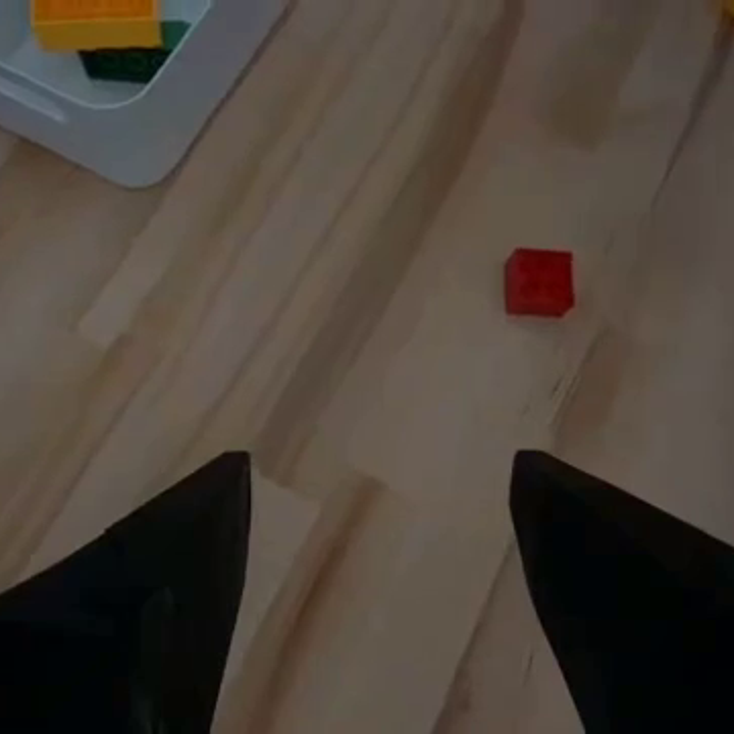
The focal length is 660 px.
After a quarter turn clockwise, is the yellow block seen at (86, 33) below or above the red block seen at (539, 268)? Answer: Above.
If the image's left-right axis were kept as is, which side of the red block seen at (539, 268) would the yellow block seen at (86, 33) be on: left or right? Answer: Left.
